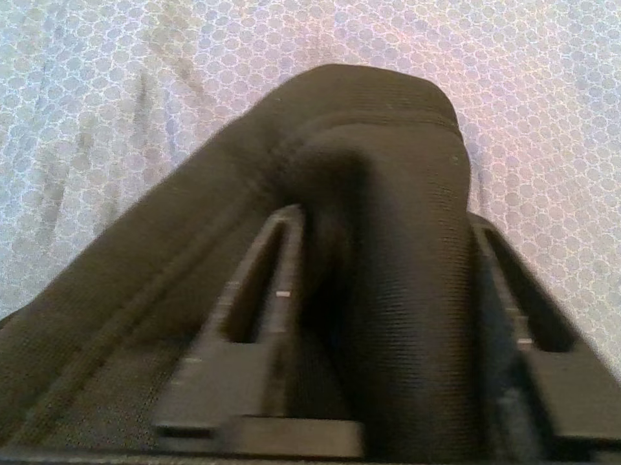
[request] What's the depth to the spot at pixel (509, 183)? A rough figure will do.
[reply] 7 inches
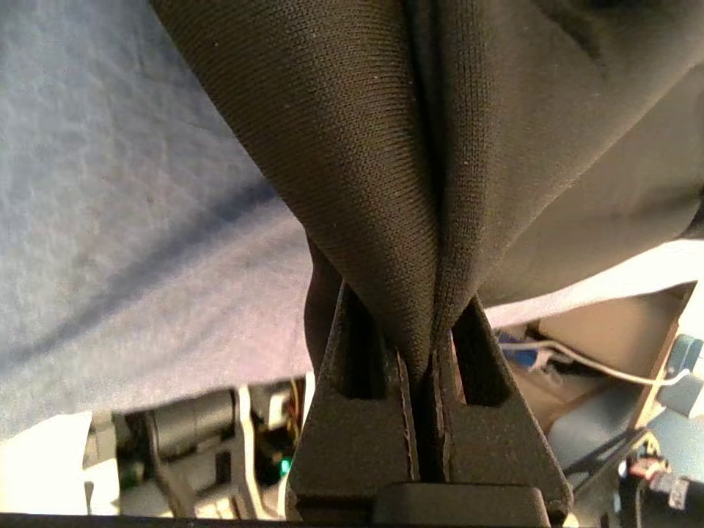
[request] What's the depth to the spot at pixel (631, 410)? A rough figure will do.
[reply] 52 inches
